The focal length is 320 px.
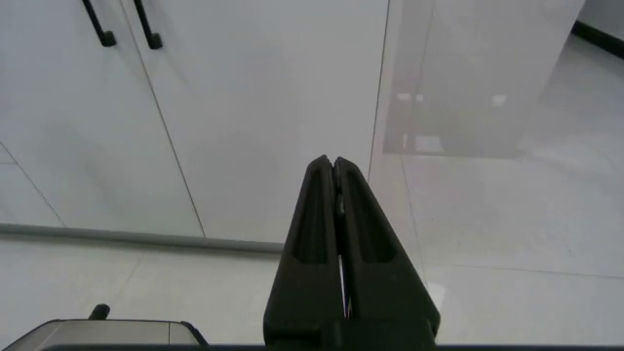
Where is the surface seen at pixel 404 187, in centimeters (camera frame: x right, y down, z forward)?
(29.7, 3.1, 101.8)

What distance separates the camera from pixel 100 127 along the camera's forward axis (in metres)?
0.614

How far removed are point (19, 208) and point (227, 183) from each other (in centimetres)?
62.1

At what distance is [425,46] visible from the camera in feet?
3.417

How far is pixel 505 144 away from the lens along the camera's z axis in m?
1.229

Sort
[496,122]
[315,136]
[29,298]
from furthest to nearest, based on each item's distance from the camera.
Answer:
[496,122] > [29,298] > [315,136]

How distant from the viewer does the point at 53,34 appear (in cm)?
50.5

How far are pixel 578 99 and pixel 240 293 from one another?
1.554 meters

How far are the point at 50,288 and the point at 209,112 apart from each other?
0.693 metres

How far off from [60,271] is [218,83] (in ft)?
2.444

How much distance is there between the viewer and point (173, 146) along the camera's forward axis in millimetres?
621

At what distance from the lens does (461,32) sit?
100.7cm

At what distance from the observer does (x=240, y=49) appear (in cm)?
48.3

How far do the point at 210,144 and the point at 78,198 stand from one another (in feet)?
1.391

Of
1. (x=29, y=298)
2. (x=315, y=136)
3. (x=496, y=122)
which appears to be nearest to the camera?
(x=315, y=136)

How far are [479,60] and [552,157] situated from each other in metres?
0.427

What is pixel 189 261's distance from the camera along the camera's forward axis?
2.793ft

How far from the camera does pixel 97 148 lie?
65.0cm

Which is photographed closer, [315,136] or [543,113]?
[315,136]

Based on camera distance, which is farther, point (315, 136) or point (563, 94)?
point (563, 94)

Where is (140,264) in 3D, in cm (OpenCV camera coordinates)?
(-46.4, 23.4, 85.1)

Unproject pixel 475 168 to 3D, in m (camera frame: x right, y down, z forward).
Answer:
(0.555, -0.034, 1.067)
